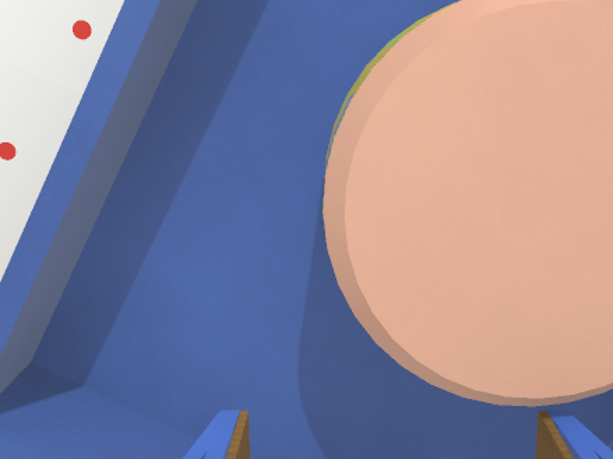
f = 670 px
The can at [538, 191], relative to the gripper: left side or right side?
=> right
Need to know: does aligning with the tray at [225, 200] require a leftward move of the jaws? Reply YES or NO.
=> YES.
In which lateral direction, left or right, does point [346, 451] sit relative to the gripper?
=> left
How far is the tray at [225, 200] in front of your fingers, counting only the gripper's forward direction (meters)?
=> 0.025
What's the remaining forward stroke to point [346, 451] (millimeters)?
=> 26
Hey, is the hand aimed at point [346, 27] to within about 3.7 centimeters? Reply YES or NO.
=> NO.
